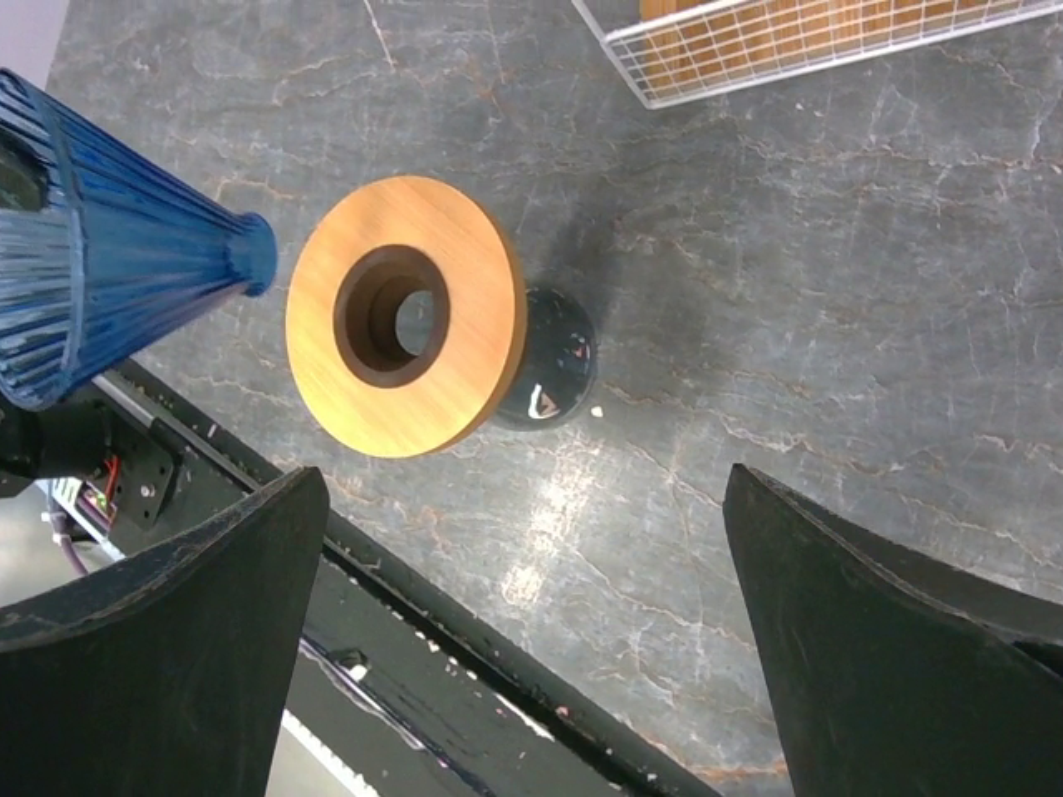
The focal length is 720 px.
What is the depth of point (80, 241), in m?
0.18
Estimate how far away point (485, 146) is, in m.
0.45
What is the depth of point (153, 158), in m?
0.60
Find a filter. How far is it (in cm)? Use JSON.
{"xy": [93, 273], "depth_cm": 18.8}
